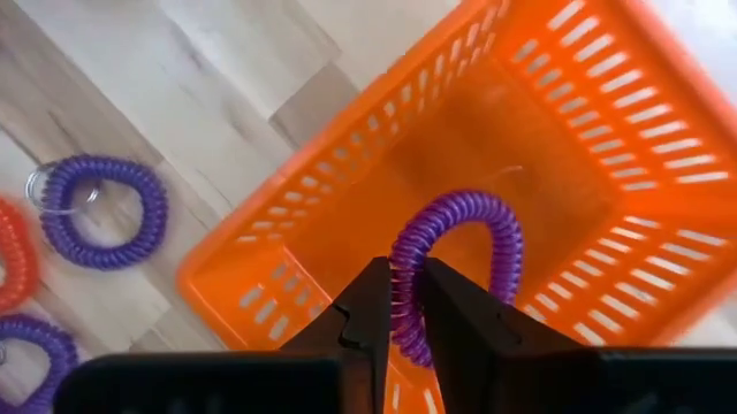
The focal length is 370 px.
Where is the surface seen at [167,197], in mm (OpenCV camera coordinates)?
(-92, -5, 165)

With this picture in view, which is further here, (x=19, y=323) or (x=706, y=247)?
(x=19, y=323)

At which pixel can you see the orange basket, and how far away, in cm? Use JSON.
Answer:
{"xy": [541, 128], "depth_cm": 15.9}

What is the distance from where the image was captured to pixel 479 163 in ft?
0.529

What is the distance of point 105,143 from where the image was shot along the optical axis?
0.164m

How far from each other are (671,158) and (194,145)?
0.611ft

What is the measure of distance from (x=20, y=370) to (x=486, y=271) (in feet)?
0.714

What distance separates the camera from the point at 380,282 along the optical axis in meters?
0.086

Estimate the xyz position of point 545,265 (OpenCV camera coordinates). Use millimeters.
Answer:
(74, 25, 162)

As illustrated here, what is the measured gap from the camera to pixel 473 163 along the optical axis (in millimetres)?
161

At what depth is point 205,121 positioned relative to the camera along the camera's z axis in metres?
0.164

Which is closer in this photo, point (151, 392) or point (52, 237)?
point (151, 392)

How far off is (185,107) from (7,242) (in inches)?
3.85

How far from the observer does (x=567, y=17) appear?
0.393ft

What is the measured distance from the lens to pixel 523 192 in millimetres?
162

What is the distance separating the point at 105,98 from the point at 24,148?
0.141 ft

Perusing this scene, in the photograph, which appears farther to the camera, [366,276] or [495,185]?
[495,185]

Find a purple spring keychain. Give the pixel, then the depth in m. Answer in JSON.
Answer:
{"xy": [455, 246], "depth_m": 0.164}

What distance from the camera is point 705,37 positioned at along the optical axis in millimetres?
160
